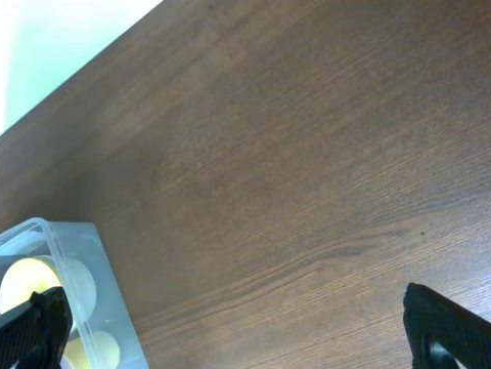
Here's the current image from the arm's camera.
Relative to the jaws, the side-to-side position of the container at (100,269) is 181 mm to the left.
